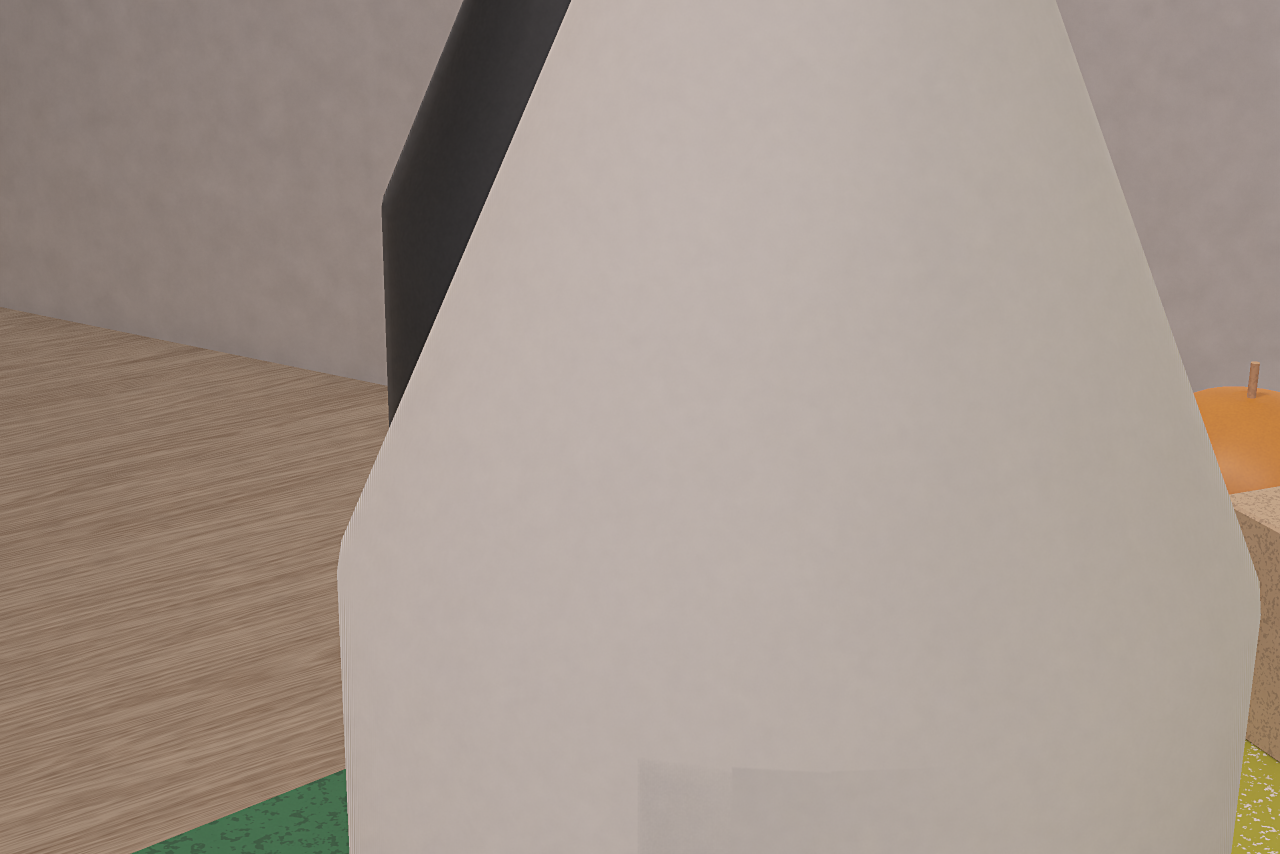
The spot at (384, 778) is at a depth of 15.5 centimeters.
Going straight from the spot at (535, 652) to the spot at (101, 660) covers 241.8 centimeters.
The spot at (531, 658) has a depth from the camera of 14.0 centimeters.
Between the spot at (287, 784) and the spot at (535, 652), the greater distance from the camera belongs to the spot at (287, 784).
In this photo, of the spot at (101, 660) and the spot at (425, 746), the more distant one is the spot at (101, 660).
Looking through the camera, the spot at (434, 842) is about 15.0 centimeters away.
